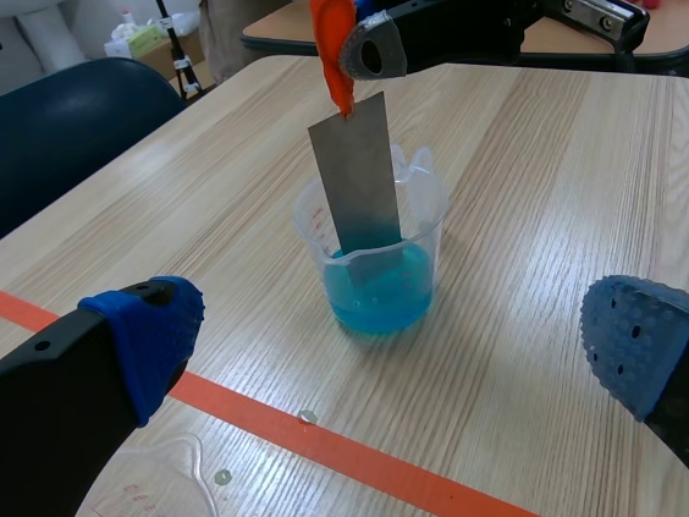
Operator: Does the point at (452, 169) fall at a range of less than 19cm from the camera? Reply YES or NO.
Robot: NO
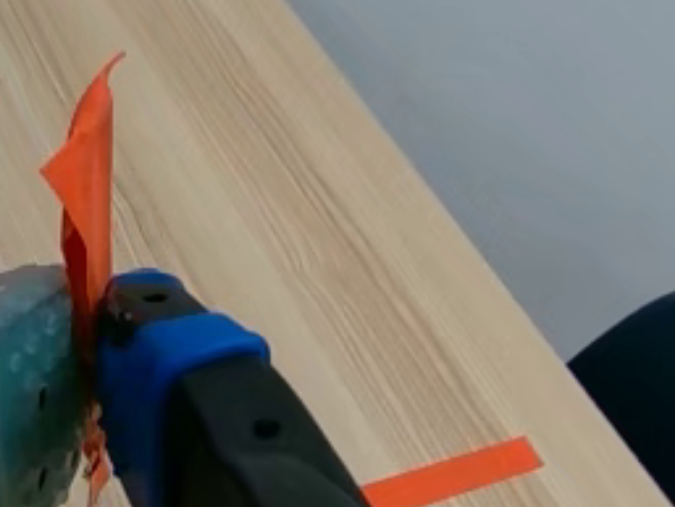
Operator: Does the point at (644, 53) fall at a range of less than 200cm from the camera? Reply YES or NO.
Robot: YES
